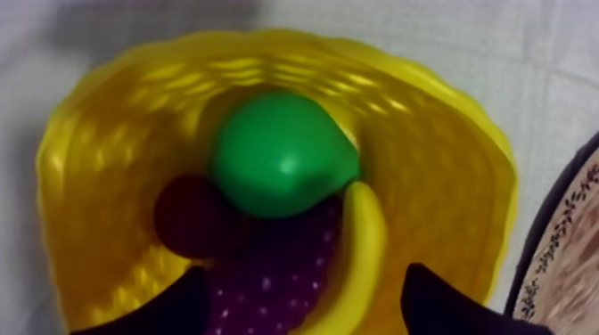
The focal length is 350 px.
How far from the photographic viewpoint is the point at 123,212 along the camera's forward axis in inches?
6.41

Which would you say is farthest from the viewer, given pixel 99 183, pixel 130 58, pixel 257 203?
pixel 257 203

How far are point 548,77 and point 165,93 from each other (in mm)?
285

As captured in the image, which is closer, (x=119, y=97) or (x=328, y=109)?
(x=119, y=97)

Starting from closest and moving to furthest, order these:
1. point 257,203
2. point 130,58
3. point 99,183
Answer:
point 130,58
point 99,183
point 257,203

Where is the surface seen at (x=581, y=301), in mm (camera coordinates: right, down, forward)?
(329, 153, 279)

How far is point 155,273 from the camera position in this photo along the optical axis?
19.2 centimetres

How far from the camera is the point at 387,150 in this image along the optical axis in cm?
18.4

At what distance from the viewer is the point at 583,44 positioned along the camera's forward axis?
220mm

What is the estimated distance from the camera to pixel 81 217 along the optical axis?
135mm

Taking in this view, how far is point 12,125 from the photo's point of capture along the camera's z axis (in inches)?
7.94

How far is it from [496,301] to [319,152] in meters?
0.245

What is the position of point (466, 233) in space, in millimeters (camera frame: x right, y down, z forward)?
(82, 31, 153)

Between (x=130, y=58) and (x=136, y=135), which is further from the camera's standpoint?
(x=136, y=135)

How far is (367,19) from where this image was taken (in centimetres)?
21.0

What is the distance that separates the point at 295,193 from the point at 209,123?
2.37 inches

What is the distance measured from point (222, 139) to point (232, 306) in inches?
3.66

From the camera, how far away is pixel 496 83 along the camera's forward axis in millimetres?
225

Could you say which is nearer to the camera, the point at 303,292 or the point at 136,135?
the point at 136,135

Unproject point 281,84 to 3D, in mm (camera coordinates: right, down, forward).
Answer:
(-9, -44, 173)

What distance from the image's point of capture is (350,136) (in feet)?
0.650

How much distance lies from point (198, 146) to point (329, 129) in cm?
7.4

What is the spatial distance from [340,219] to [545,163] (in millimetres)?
200
